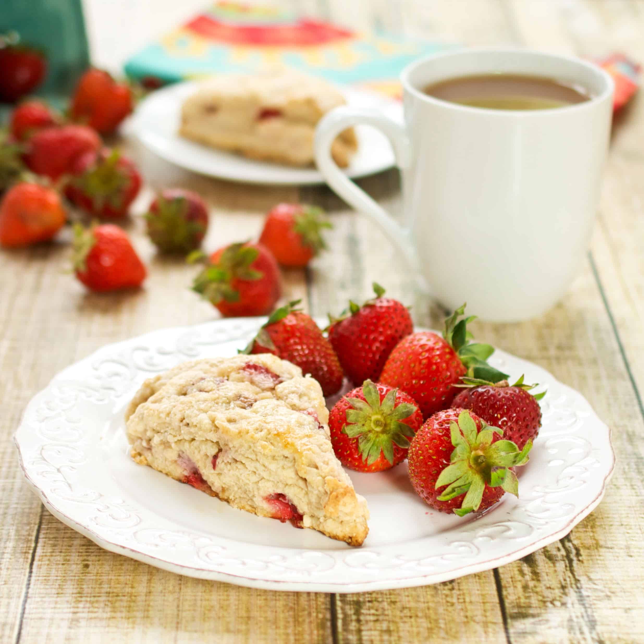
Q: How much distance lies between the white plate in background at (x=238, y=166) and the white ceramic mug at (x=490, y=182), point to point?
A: Approx. 20.2 cm
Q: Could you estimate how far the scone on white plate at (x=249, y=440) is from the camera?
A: Approx. 47.3 cm
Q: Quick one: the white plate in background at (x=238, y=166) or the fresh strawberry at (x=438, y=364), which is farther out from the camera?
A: The white plate in background
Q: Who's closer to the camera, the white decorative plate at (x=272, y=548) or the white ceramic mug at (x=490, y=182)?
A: The white decorative plate
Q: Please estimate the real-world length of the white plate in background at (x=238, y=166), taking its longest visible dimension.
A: Approx. 14.9 cm
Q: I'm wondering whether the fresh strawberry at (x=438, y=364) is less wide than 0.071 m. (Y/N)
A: Y
